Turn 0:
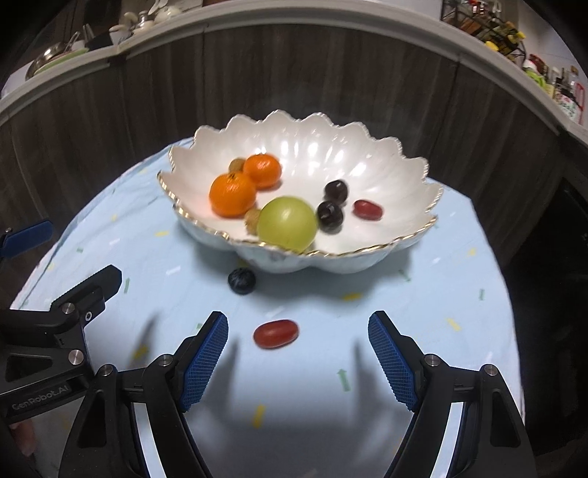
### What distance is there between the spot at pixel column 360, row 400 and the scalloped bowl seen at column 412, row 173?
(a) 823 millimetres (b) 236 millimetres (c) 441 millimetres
b

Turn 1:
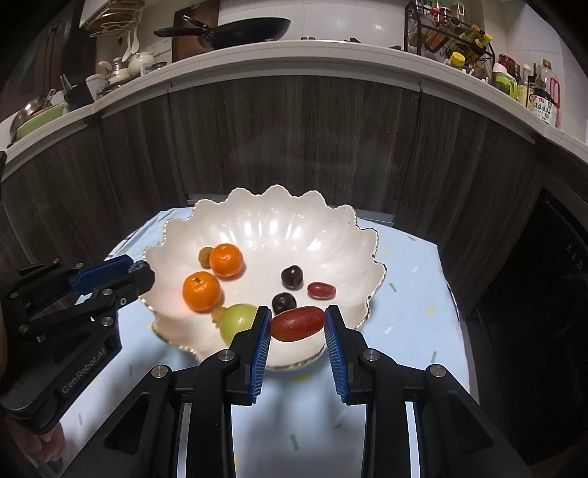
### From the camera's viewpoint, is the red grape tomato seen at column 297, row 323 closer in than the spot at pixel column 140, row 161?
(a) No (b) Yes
b

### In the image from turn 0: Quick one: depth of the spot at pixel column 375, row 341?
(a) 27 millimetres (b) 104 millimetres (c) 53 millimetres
b

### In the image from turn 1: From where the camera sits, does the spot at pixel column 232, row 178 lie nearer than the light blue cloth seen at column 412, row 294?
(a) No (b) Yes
a

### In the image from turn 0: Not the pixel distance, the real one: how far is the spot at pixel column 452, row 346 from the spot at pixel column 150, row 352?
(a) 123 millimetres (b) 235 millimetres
b

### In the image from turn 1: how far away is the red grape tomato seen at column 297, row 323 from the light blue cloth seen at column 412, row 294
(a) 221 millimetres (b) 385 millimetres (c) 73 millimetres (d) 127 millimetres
a

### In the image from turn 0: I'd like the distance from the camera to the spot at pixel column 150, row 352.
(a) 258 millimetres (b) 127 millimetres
b

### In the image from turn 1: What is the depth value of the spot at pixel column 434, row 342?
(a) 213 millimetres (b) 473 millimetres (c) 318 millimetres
a

